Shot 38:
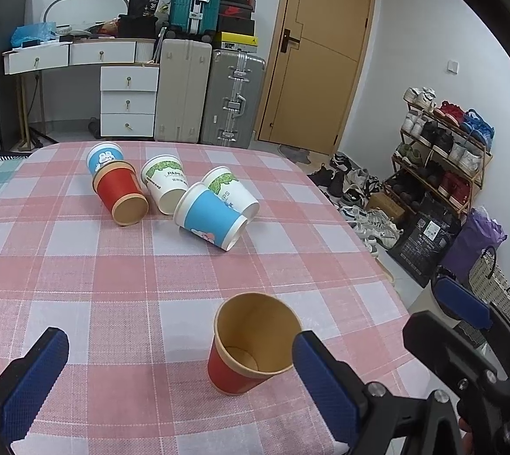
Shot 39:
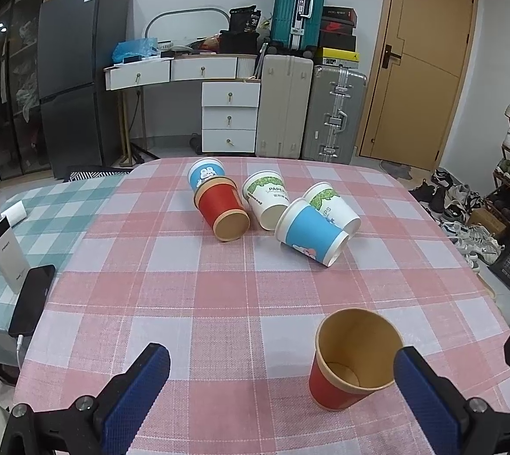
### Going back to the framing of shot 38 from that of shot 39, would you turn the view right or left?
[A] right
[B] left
A

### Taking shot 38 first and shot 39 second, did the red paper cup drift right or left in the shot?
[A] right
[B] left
A

